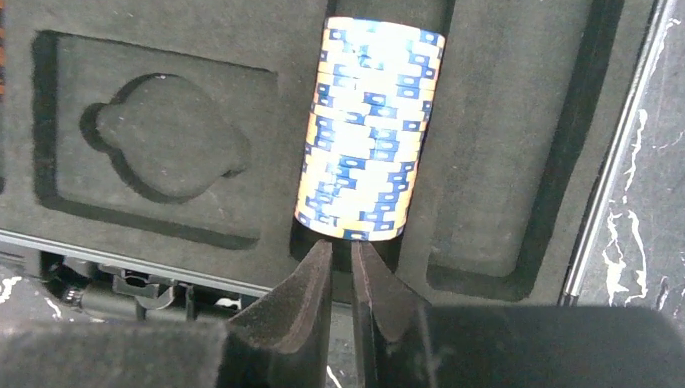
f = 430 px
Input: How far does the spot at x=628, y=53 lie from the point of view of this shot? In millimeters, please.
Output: 138 mm
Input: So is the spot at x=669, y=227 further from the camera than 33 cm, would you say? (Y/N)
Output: N
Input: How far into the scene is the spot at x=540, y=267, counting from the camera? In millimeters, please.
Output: 158 mm
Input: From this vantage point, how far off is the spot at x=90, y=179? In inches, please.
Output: 7.0 in
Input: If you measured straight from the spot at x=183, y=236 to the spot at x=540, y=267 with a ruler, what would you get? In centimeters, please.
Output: 13.5 cm
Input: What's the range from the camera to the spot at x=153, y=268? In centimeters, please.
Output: 17.0 cm
